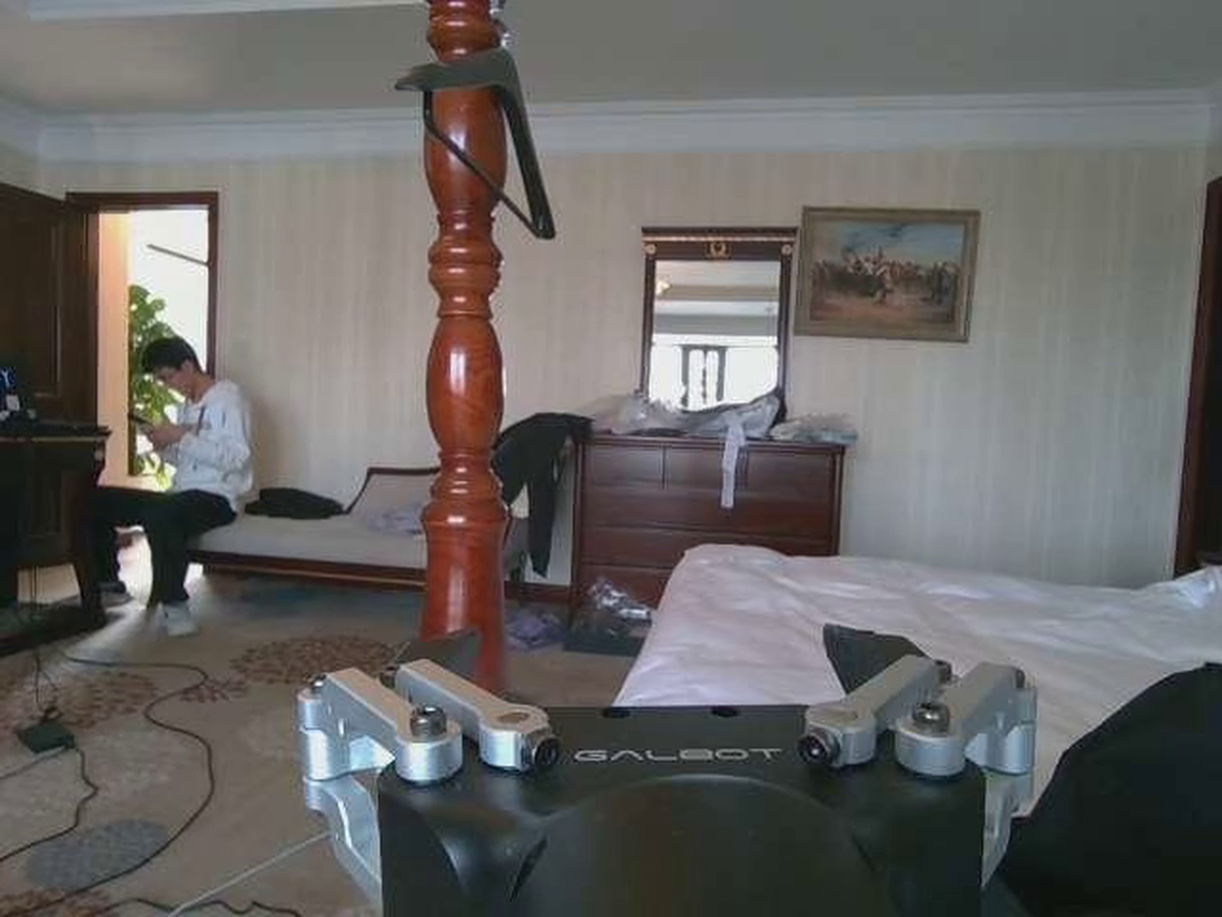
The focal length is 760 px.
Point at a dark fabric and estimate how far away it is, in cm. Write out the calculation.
Pixel: (172, 516)
Edge pixels: (160, 601), (165, 494)
Size in the image = sqrt((165 - 160)**2 + (601 - 494)**2) = 107 px
Real size ~ 46.7 cm
Distance from the camera = focal length * real size / size in the image = 760 * 46.7 / 107 = 331.7 cm
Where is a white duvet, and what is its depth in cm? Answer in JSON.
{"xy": [736, 635], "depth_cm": 108.7}
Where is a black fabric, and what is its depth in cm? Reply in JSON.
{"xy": [527, 449], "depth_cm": 305.6}
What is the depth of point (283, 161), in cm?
404.2
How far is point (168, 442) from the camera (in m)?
3.34
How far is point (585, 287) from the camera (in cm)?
382.9
